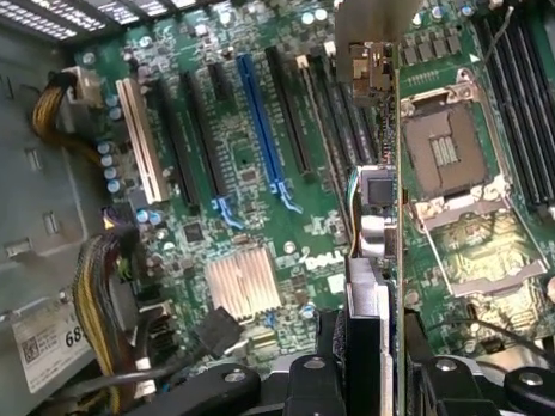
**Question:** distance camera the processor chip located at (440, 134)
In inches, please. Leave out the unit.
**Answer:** 12.7

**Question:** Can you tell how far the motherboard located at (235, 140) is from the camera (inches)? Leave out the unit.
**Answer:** 12.9

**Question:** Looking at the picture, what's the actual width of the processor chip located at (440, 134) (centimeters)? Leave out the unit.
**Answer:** 4.8

